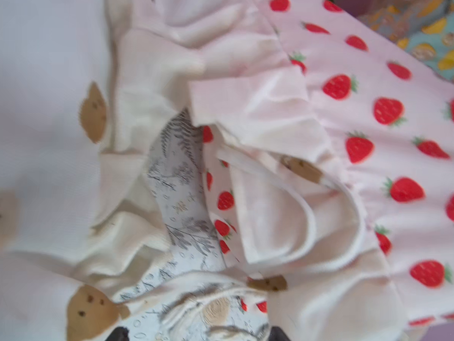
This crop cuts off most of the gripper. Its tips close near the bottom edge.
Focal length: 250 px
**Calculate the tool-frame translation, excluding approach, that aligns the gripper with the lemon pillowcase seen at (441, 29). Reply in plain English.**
In the gripper's own frame, pointing the fingers straight at the lemon pillowcase seen at (441, 29) calls for a shift of 22.4 centimetres right and 10.6 centimetres up.

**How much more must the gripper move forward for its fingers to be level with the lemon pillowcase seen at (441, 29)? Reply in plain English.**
The axial distance from the jaws to the lemon pillowcase seen at (441, 29) is 21.2 centimetres.

